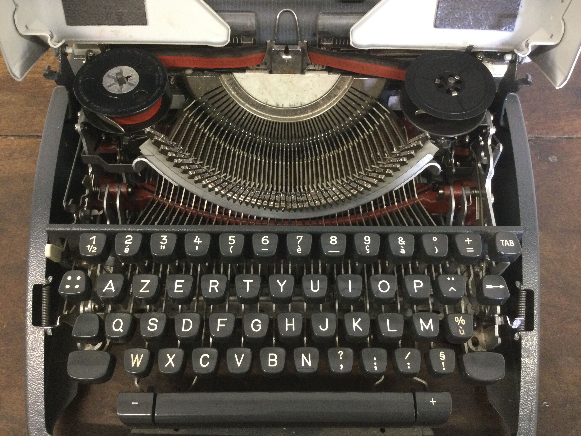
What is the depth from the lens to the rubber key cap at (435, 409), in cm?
29.3
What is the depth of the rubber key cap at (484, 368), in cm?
29.8
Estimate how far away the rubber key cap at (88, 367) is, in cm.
29.3
